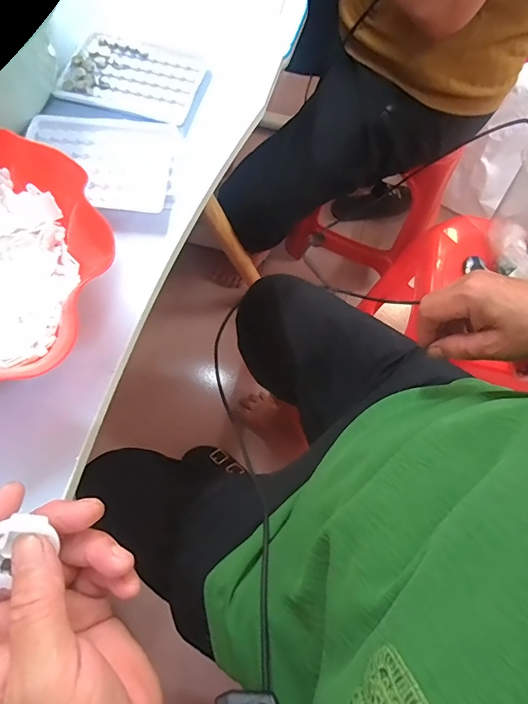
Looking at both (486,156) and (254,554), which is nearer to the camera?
(254,554)

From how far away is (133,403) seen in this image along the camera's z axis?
1.032 meters

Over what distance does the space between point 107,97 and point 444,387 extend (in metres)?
0.430

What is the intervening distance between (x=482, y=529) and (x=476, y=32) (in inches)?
25.41

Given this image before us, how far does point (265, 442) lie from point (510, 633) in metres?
0.857

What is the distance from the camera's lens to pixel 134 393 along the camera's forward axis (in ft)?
3.399

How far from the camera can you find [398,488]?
256 mm

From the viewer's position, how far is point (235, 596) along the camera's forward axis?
349mm

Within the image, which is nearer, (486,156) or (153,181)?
(153,181)

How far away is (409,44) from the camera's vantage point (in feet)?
1.914

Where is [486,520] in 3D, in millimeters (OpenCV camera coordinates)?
(97, 74, 186)

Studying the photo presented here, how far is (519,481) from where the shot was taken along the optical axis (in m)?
0.190

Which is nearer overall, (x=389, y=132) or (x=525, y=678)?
(x=525, y=678)

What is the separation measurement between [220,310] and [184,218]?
767 mm

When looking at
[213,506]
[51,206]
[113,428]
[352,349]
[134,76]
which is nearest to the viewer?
[51,206]

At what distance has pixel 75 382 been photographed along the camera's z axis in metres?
0.310

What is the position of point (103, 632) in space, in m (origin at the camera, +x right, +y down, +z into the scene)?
(-0.079, 0.138, 0.209)

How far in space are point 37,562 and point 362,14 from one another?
0.775 m

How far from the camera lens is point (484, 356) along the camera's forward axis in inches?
12.82

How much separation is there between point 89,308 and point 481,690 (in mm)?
321

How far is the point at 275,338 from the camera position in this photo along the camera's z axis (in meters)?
0.573

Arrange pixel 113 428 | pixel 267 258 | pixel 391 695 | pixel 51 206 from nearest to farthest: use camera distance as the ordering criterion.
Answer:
1. pixel 391 695
2. pixel 51 206
3. pixel 113 428
4. pixel 267 258

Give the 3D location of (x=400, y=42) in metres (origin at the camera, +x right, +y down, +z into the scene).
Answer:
(0.190, -0.431, 0.591)
